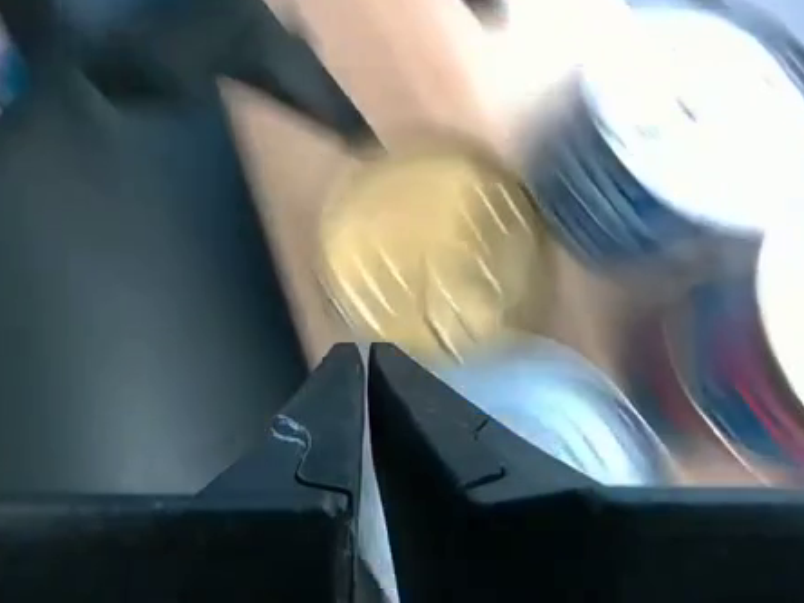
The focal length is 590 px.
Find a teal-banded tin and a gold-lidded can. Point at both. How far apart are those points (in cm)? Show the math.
Teal-banded tin: pixel (687, 140), depth ≈ 20.3 cm
Gold-lidded can: pixel (433, 270), depth ≈ 25.0 cm
Offset in the image plane ≈ 9.1 cm
Depth offset = 25.0 - 20.3 = 4.7 cm
Distance = sqrt(offset in the image plane^2 + depth offset^2) = sqrt(9.1^2 + 4.7^2) = 10.2 cm
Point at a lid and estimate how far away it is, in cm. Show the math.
Pixel: (698, 104)
Opposite edges: (629, 41), (783, 194)
Span in pixels = sqrt((783 - 629)^2 + (194 - 41)^2) = 217 px
Physical span ≈ 7.4 cm
Distance = focal length * physical span / span in pixels = 590 * 7.4 / 217 = 20.1 cm
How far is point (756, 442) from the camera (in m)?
0.173
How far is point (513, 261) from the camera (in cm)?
25.2
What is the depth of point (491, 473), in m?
0.061
